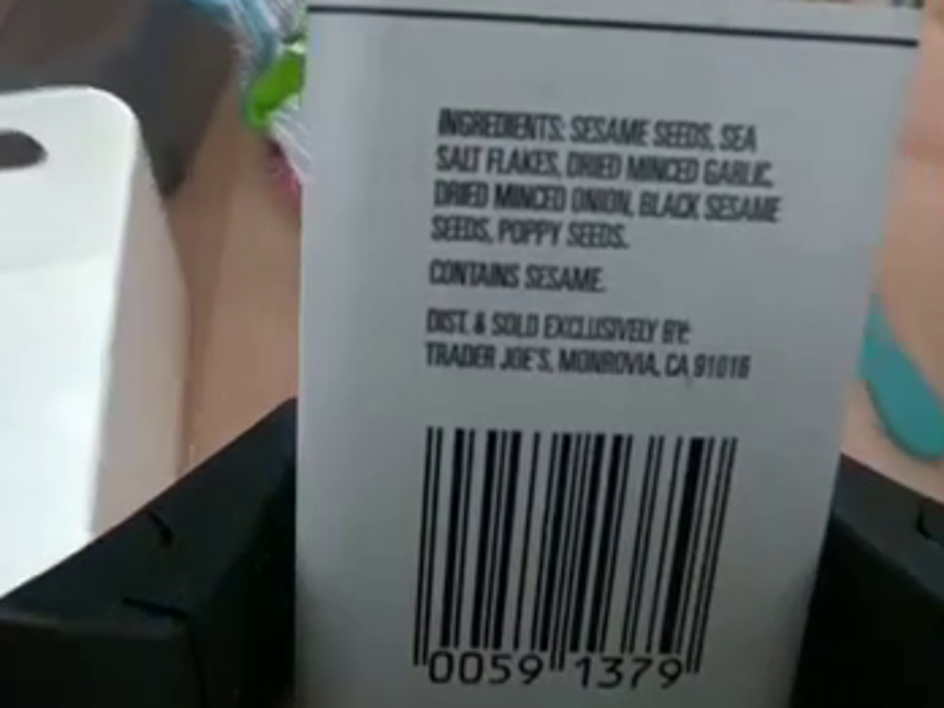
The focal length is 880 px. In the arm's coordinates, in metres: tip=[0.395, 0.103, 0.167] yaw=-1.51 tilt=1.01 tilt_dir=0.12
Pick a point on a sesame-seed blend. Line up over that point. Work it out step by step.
Sesame-seed blend: pixel (608, 261)
Going straight down, the gripper lands at: (495, 422)
Offset right in the image ≈ 0.009 m
Offset up in the image ≈ -0.013 m, ignoring height (the point only appears above the landing spot because of the viewpoint)
Image right, in the arm's axes = (cos(yaw), sin(yaw)) = (cos(-1.51), sin(-1.51)) = (0.061, -0.998)
Image up, in the arm's axes = (-sin(yaw), cos(yaw)) = (0.998, 0.061)
Move = offset right × image right + offset up × image up = 0.009 × (0.061, -0.998) + (-0.013) × (0.998, 0.061) = (-0.012, -0.010) m
New position = tip + move = (0.395, 0.103) + (-0.012, -0.010) = (0.383, 0.093) m
Distance to move = √((-0.012)² + (-0.010)²) = 0.016 m
Lined up to begin with (within 0.02 m)? 0.016 < 0.02, so yes
